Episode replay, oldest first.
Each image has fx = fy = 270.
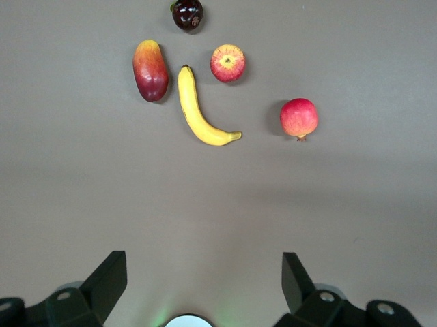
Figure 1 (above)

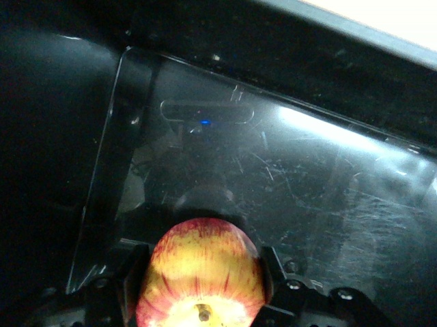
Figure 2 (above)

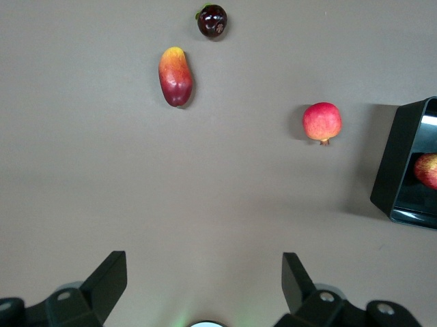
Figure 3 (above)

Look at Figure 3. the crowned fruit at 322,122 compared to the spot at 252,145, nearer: the crowned fruit at 322,122
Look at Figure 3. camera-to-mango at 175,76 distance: 54.0 cm
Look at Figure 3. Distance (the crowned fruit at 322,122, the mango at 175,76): 30.8 cm
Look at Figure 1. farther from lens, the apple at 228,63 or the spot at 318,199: the spot at 318,199
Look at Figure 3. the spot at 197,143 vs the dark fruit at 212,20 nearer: the dark fruit at 212,20
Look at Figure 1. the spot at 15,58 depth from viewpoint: 57.8 cm
